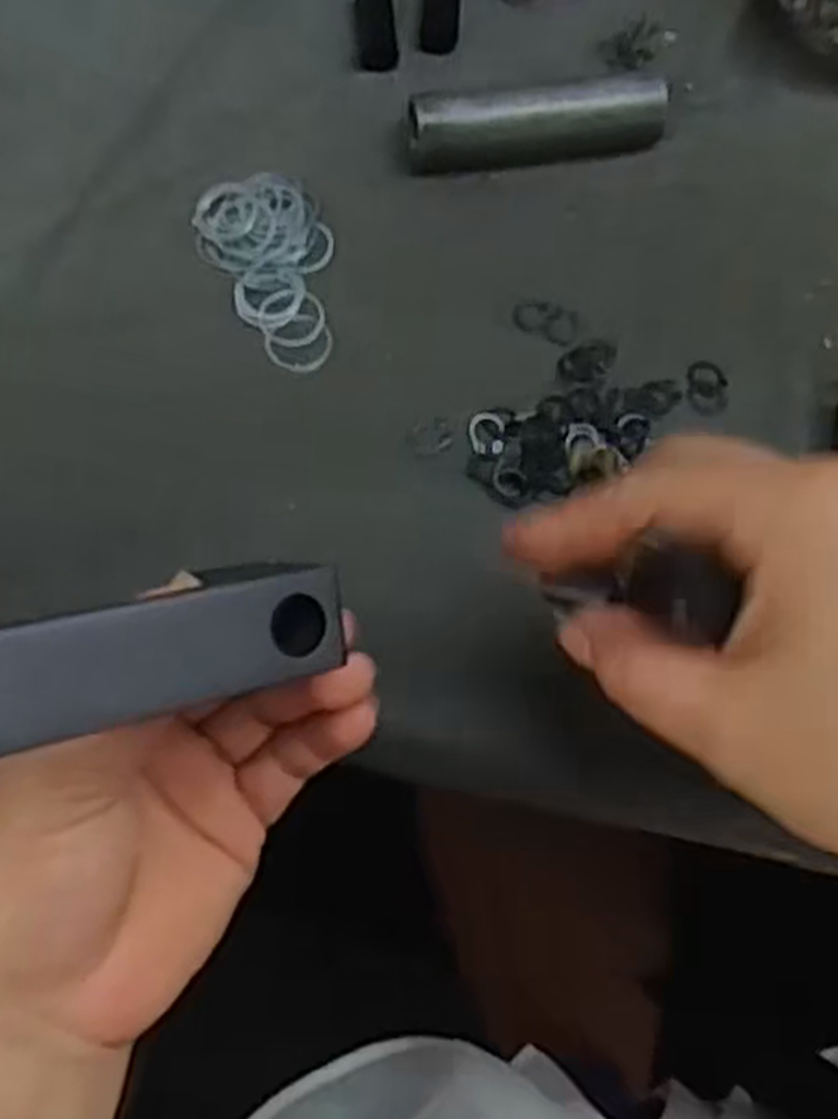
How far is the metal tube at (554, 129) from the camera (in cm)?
40.4
